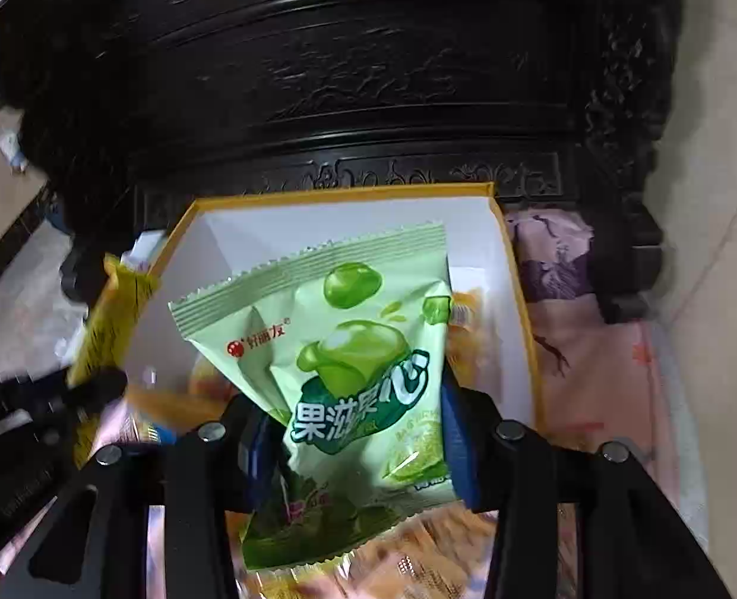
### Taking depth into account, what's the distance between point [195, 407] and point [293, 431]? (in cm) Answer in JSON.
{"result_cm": 21.5}

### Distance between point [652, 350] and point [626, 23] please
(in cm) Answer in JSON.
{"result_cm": 33.3}

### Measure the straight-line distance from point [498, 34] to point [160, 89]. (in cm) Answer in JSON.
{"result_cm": 40.5}

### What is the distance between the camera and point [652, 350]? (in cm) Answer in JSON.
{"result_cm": 30.8}

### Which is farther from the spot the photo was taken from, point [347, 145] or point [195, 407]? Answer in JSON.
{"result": "point [347, 145]"}

